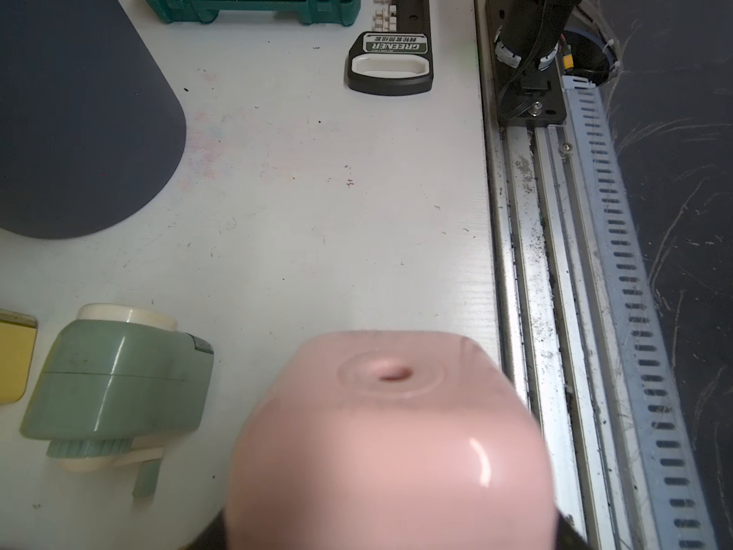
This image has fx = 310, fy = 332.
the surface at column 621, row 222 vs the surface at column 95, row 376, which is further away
the surface at column 621, row 222

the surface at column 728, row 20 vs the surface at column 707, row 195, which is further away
the surface at column 728, row 20

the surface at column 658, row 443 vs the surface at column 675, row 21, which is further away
the surface at column 675, row 21

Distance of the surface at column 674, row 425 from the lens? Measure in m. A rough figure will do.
0.21 m

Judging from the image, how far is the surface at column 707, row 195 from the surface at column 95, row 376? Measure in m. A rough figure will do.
0.50 m

